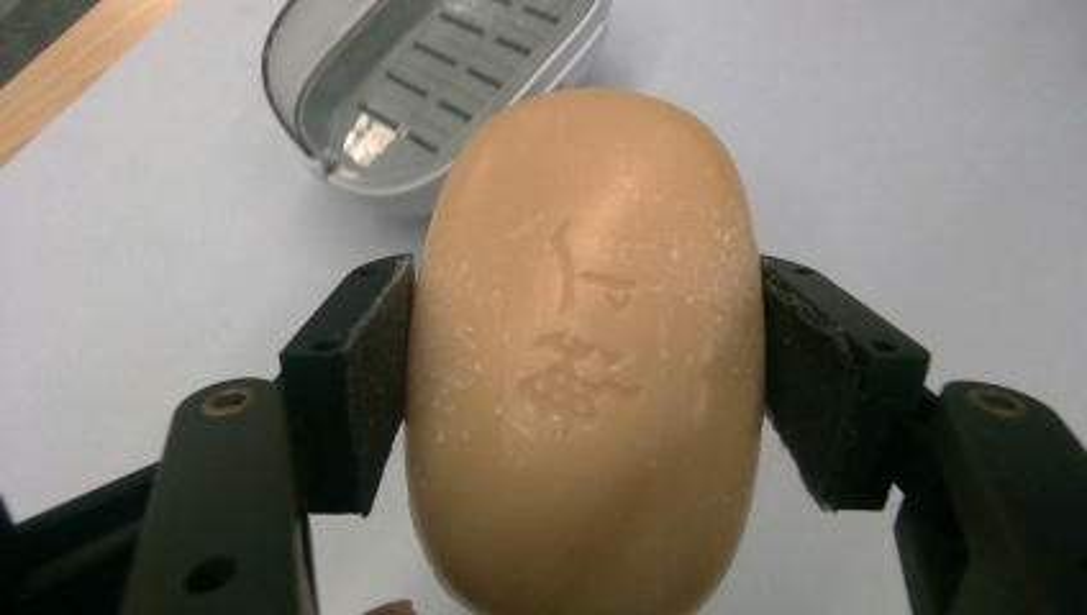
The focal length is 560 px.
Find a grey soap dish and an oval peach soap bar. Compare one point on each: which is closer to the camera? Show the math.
Grey soap dish: pixel (390, 70), depth ≈ 21.2 cm
Oval peach soap bar: pixel (585, 352), depth ≈ 7.7 cm
Compare the depths: 7.7 < 21.2
Closer: oval peach soap bar
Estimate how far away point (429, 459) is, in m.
0.083
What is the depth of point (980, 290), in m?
0.206
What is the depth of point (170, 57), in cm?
25.8
